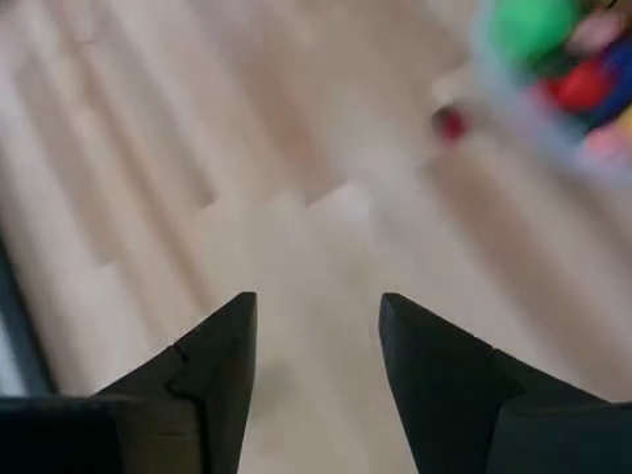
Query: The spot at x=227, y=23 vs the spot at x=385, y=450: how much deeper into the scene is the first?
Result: ~8.5 centimetres
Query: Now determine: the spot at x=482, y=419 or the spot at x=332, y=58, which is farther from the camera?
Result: The spot at x=332, y=58
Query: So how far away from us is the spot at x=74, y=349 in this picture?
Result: ~32.0 centimetres
